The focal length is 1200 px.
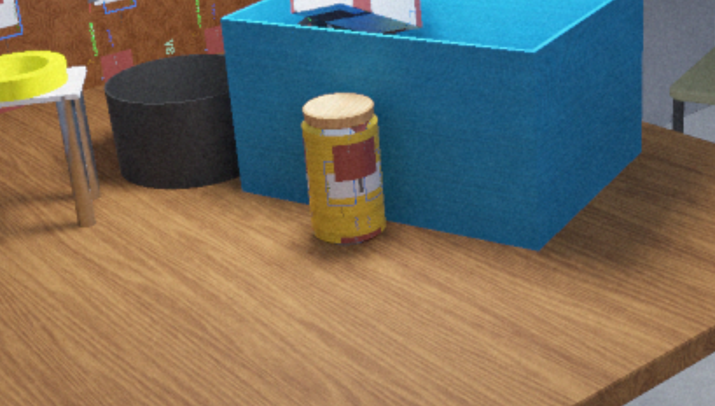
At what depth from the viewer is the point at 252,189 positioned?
1.474m

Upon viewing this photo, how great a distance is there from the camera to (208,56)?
163.4 cm

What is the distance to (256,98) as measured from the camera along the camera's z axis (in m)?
1.413

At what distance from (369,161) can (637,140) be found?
38.3 centimetres

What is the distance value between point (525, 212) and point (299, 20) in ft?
1.411

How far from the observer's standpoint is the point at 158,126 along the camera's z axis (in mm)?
1473

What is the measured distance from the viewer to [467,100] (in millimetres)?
1251

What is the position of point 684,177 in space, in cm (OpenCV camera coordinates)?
(38.6, -3.0, 141.8)

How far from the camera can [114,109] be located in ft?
4.930

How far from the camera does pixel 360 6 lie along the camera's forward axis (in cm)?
139.2

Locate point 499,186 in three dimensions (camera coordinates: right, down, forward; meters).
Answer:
(0.150, -0.018, 1.271)

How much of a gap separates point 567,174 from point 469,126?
5.09 inches

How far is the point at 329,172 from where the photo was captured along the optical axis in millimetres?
1285

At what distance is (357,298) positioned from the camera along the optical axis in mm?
1213

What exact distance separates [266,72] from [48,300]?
35.7 cm

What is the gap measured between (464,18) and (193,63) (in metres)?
0.376

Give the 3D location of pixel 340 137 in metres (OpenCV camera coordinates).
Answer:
(-0.018, -0.069, 1.266)
